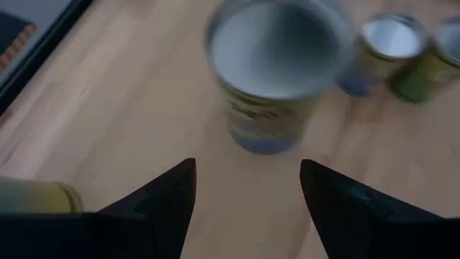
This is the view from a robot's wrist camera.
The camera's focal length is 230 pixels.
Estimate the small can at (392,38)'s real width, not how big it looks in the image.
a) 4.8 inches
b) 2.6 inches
b
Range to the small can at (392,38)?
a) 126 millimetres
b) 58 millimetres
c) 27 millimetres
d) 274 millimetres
d
